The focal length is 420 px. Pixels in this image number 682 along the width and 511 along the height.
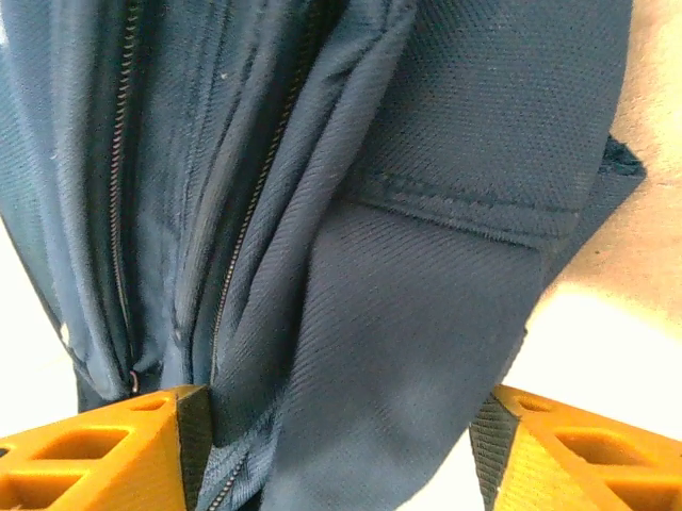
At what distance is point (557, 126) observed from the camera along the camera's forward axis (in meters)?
0.066

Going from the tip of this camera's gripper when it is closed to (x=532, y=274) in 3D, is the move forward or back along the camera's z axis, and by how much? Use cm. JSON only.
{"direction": "back", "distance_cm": 2.1}

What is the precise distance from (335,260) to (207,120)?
0.119 ft

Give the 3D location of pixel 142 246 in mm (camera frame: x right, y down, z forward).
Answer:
(-48, -2, 100)

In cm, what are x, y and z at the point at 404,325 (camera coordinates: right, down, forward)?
(1.1, 1.3, 7.7)

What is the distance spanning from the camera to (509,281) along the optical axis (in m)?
0.073

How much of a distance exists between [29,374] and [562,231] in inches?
29.42

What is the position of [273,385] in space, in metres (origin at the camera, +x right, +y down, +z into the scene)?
(-0.015, 0.028, 0.087)

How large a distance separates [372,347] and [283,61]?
5.4 centimetres

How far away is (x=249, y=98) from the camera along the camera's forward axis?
0.241 feet

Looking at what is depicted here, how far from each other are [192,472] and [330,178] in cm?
6.4

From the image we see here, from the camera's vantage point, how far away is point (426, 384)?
82mm

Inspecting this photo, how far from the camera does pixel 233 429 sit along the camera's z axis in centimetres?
9.1

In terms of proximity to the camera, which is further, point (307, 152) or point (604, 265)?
point (604, 265)

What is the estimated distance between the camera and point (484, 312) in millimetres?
75

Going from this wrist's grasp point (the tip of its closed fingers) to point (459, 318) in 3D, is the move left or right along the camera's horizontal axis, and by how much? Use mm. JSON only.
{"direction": "right", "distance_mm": 20}

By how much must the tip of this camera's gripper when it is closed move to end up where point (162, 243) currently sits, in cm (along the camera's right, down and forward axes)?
(-4.3, -3.8, 0.4)

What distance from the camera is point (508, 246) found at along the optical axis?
0.072 m

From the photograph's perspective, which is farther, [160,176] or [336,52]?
[160,176]

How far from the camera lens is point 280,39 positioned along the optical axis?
2.71 inches

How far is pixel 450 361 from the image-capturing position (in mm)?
80

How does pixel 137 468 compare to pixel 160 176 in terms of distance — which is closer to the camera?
pixel 137 468

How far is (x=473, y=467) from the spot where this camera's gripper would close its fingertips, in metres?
0.087

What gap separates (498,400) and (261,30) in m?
0.080

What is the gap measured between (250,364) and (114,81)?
62mm
